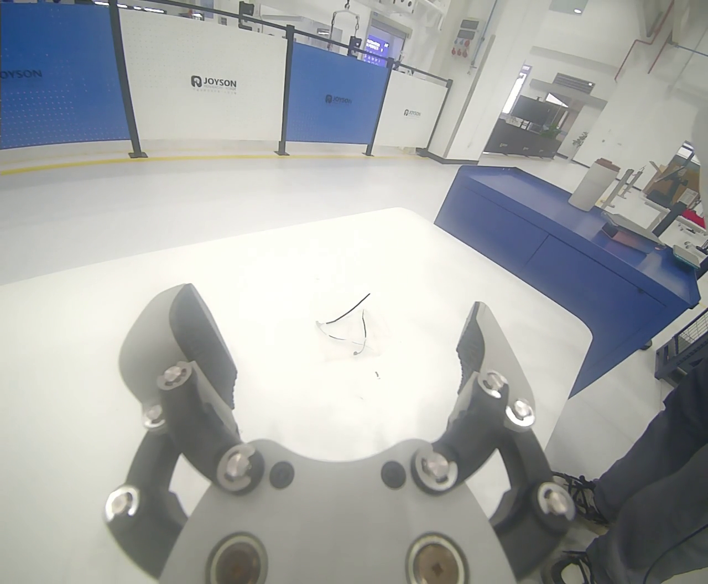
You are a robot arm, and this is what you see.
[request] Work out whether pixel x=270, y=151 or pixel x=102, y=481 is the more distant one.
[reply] pixel x=270, y=151
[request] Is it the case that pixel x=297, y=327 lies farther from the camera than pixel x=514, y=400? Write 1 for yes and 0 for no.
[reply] 1
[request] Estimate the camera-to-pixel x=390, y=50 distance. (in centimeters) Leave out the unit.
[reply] 409.4
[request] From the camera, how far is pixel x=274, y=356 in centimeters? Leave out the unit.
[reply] 35.6
